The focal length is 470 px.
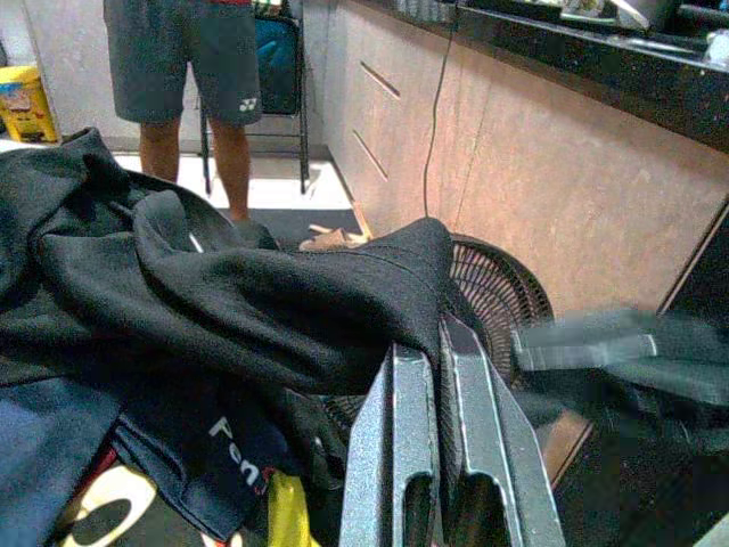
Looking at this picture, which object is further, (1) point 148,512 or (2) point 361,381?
(1) point 148,512

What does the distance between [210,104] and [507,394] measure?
1242mm

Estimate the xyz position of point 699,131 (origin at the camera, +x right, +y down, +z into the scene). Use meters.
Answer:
(0.331, -0.142, 0.467)

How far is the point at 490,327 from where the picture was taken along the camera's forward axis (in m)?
0.610

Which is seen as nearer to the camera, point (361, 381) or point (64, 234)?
point (361, 381)

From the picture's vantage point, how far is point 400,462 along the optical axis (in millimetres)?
66

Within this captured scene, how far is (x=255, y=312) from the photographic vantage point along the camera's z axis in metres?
0.117

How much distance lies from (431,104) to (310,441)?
916 millimetres

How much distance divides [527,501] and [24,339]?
0.734 ft

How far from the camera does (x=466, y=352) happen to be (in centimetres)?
8.3

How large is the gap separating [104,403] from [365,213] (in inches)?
51.80

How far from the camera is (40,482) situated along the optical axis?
186 mm

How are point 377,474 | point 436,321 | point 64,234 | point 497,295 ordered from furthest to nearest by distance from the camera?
point 497,295
point 64,234
point 436,321
point 377,474

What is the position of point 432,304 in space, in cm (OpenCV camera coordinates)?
(1.3, 0.7, 9.7)

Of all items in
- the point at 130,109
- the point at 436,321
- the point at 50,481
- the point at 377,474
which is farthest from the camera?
the point at 130,109

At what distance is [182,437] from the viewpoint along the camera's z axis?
0.758 feet

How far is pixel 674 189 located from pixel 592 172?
0.405 feet

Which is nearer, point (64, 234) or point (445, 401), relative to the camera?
point (445, 401)

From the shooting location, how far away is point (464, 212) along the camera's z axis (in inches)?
36.63

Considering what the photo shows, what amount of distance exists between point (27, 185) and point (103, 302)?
12.0 cm

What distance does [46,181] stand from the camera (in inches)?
9.00

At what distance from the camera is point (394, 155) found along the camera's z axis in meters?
1.247

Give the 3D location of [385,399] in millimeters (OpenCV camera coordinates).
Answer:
(3, 21, 77)
